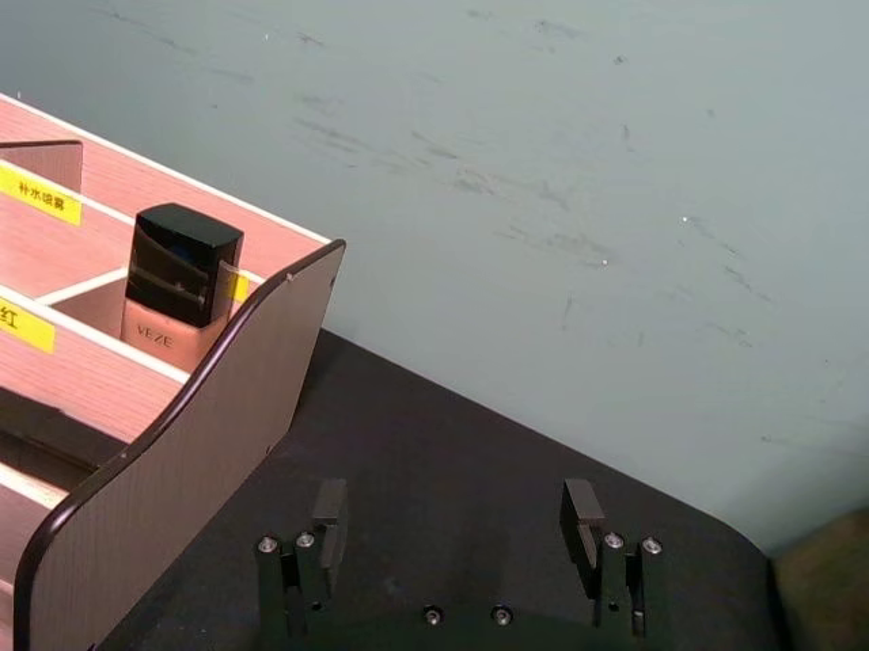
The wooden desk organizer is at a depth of six inches.
